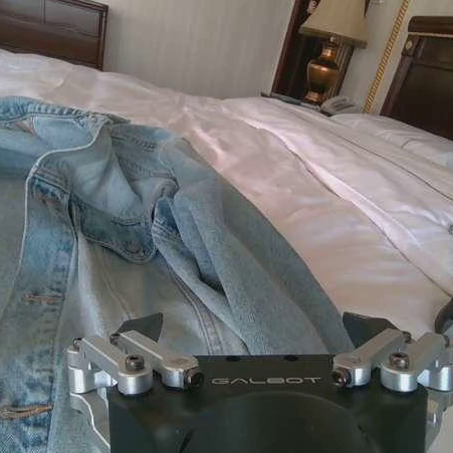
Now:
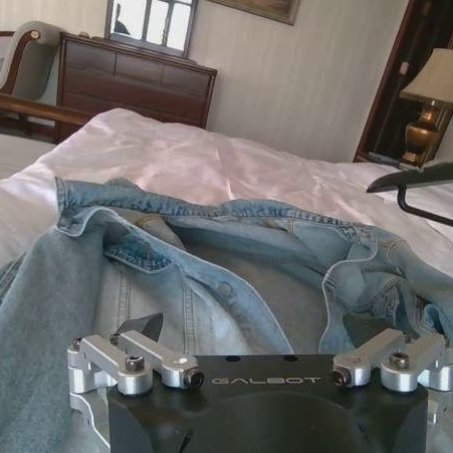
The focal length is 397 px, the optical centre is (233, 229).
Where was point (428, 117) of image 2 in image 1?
[328, 53]
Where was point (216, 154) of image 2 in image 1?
[59, 81]
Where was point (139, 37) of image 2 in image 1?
out of view
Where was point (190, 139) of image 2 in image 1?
[39, 68]
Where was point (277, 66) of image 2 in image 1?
[180, 4]
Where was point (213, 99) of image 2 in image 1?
[112, 42]
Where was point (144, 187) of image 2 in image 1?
out of view
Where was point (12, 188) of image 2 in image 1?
out of view
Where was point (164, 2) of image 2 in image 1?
out of view
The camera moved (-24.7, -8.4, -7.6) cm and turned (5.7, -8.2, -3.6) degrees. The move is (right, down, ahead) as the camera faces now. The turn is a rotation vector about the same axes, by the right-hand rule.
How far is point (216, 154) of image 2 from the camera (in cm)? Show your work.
Match in image 1: (59, 81)
Lens distortion: small
Corrected for the turn = (59, 81) rotated by (-5.7, 8.2, 3.6) degrees = (135, 122)
Shift in x = 135 - 216 = -81 px
Pixels from centre = 135 - 233 = -98 px
Depth = (focal length · move right - pixels from centre · move ahead) / shift = (397 · (-24.7) - (-98) · (-7.6)) / (-81) = (-9805.9 - 744.8) / (-81) = -10550.7 / (-81) = 130.3 cm
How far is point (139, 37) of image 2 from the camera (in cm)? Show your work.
Match in image 1: out of view, so can't triangulate
Depth by eye ≈ 331.5 cm
